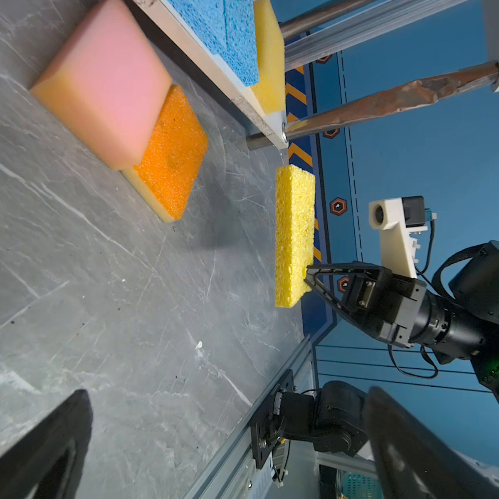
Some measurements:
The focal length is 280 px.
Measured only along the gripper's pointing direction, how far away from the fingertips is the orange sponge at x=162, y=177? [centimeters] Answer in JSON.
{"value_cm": 18.7}
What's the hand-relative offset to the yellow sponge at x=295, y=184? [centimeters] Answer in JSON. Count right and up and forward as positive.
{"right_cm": 6.8, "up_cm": 1.6, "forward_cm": 20.3}
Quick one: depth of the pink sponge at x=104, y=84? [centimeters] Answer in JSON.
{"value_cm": 19.0}
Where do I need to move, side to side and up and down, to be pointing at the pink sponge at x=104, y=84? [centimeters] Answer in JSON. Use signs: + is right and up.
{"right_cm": -8.1, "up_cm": 9.4}
